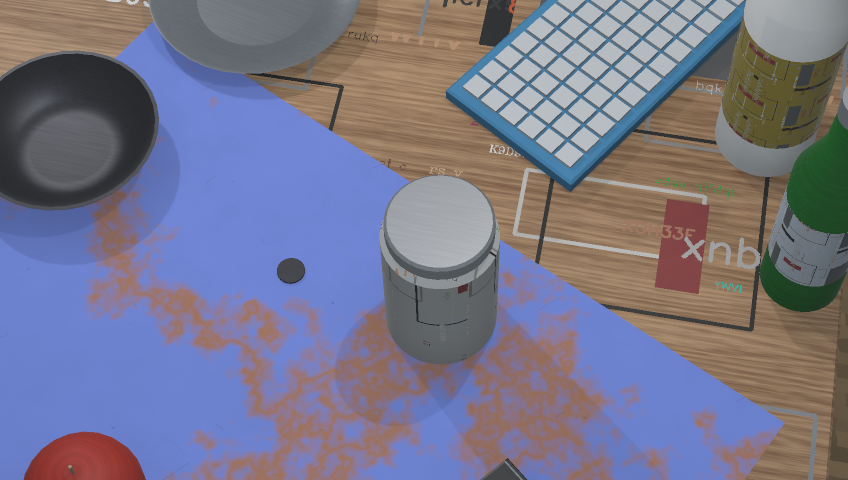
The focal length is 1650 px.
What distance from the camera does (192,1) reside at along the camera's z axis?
1.361 meters

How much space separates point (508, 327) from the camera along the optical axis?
121.4 cm

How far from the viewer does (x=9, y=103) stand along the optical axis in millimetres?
1300

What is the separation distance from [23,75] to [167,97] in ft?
0.372

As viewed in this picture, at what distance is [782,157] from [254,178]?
404 millimetres

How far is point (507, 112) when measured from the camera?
50.70 inches

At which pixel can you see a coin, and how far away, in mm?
[290,270], 1238 mm

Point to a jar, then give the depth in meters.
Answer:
(440, 268), 1.078 meters

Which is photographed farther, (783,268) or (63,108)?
(63,108)

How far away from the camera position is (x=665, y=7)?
1.336 meters

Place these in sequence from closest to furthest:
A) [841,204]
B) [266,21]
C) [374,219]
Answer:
[841,204] < [374,219] < [266,21]

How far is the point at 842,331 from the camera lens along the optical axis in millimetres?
2259

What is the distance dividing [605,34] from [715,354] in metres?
0.285

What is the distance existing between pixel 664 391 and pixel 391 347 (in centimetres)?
20.0

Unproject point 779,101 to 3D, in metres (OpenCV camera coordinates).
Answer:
(0.255, -0.100, 1.187)

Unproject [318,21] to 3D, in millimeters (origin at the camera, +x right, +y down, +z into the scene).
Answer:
(-86, -178, 1345)

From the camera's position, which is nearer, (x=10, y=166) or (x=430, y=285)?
(x=430, y=285)

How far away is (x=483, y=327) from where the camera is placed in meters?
1.171

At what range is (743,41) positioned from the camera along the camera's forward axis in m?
1.172
